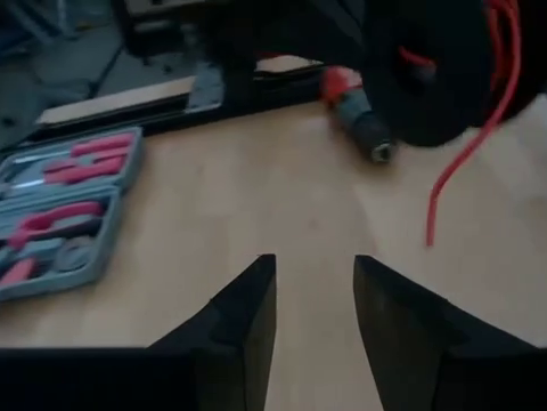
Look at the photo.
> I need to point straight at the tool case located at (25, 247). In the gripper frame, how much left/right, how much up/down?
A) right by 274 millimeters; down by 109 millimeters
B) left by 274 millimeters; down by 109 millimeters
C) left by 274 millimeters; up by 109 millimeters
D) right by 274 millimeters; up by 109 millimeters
B)
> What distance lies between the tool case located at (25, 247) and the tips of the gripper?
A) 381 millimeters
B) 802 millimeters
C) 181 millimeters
A)
